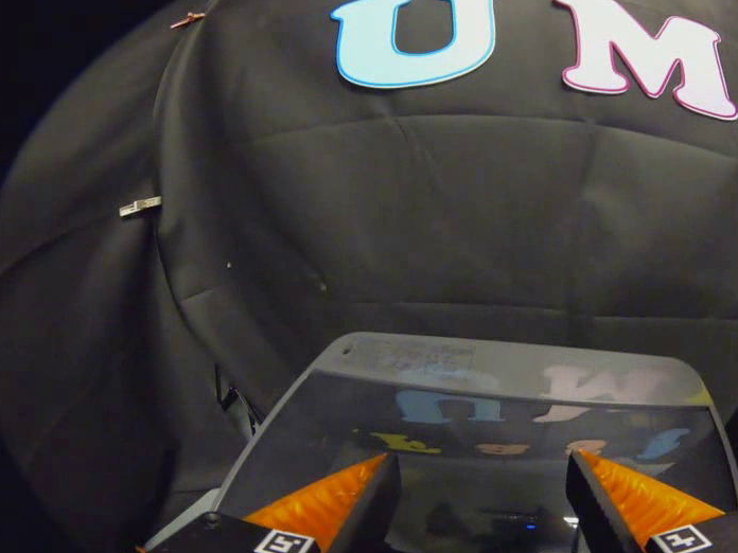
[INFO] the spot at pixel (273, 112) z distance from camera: 58.3 centimeters.
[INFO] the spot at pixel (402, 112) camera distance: 51.5 centimeters.
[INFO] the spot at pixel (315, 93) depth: 54.6 centimeters.
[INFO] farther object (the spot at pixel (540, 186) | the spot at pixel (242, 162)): The spot at pixel (242, 162).
